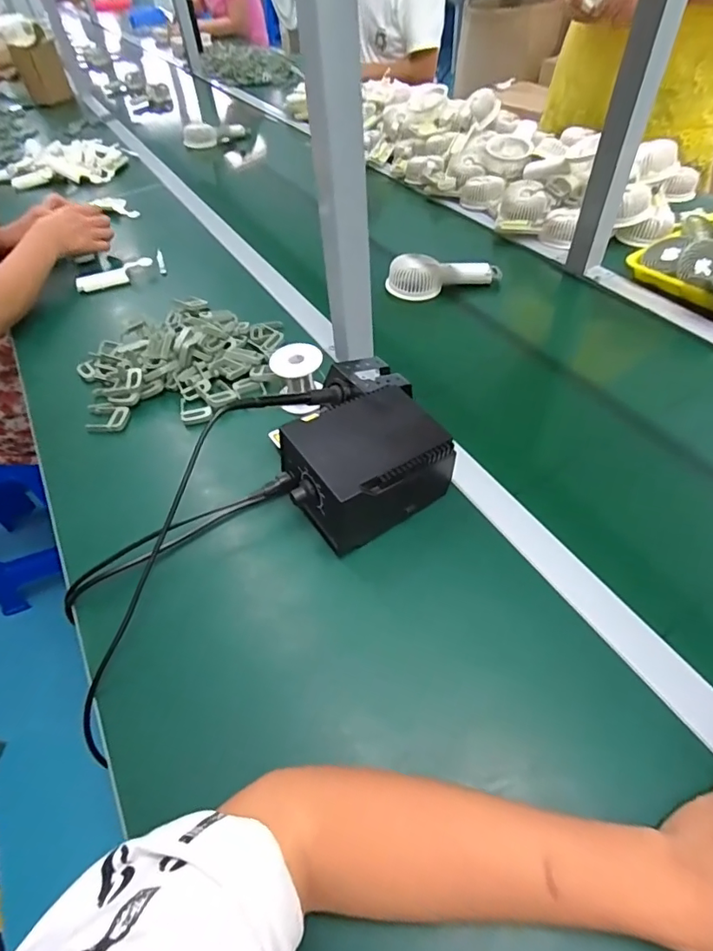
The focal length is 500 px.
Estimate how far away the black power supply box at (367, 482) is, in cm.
50.0
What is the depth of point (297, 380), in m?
0.596
